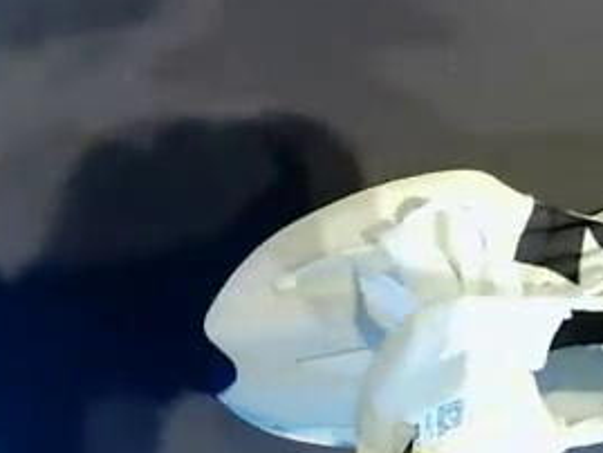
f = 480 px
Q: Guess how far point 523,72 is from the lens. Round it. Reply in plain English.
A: From where the picture was taken, point 523,72 is about 22 cm away.
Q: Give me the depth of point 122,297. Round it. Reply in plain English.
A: The picture puts point 122,297 at a depth of 20 cm.
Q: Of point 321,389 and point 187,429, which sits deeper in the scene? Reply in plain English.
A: Of point 321,389 and point 187,429, the camera is farther from point 187,429.
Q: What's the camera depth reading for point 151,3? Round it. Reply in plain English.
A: The distance between the lens and point 151,3 is 19 cm.
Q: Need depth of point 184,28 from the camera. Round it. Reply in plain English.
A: The scene depth at point 184,28 is 20 cm.
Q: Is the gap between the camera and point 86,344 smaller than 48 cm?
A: Yes.
